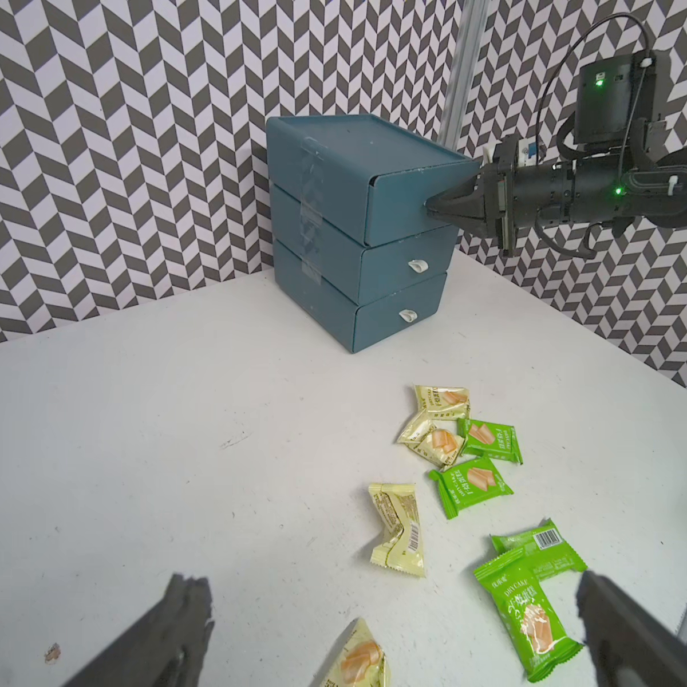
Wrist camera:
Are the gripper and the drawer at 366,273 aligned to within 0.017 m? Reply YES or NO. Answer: NO
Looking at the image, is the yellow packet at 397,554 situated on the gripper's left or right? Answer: right
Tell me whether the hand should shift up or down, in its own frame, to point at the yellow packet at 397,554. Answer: down
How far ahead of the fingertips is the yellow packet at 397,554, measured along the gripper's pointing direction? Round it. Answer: approx. 17 cm
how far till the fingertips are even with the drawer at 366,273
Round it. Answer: approx. 41 cm
